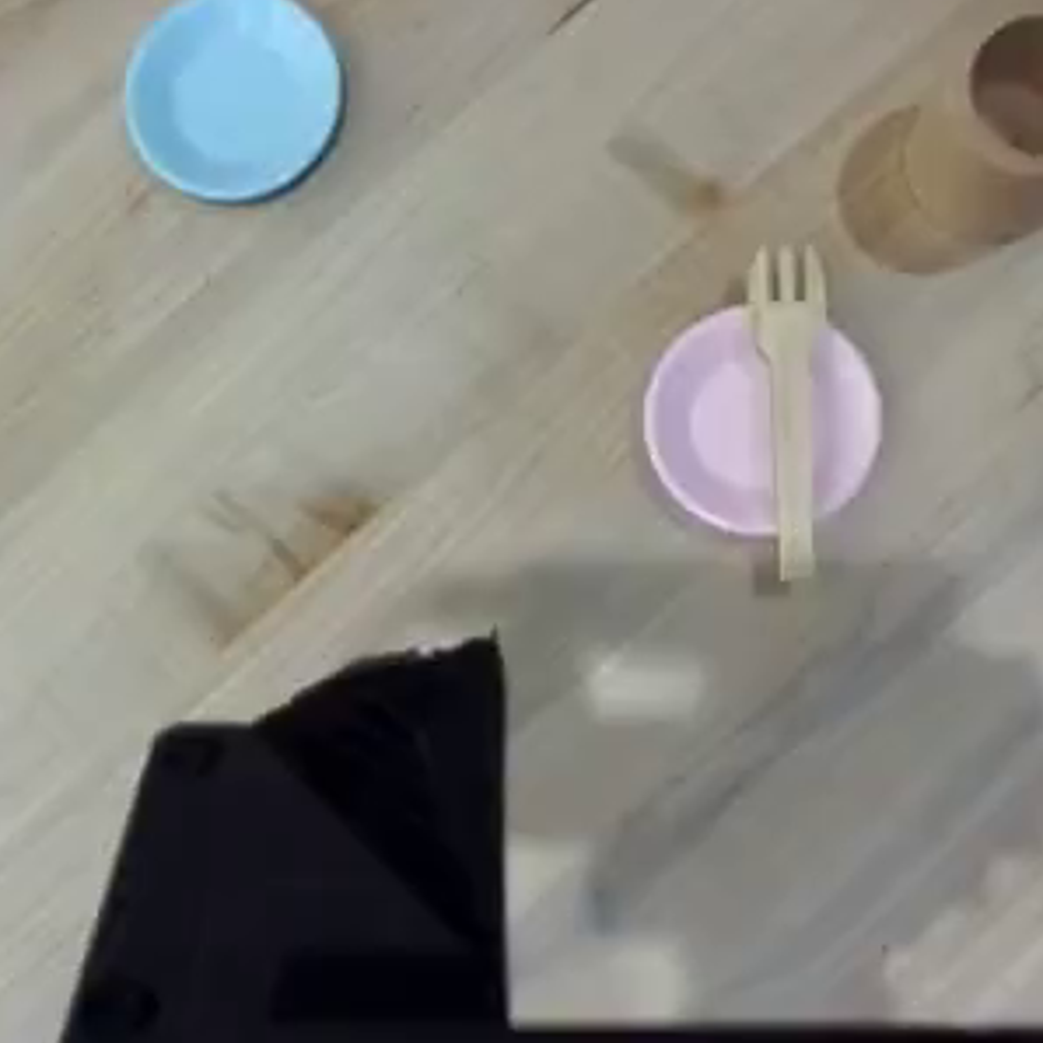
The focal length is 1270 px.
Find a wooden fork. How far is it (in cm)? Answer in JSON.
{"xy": [785, 299], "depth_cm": 43.7}
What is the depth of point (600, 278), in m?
0.451
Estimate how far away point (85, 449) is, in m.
0.460
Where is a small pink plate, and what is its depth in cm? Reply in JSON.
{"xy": [708, 432], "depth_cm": 44.0}
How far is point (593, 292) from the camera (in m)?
0.451
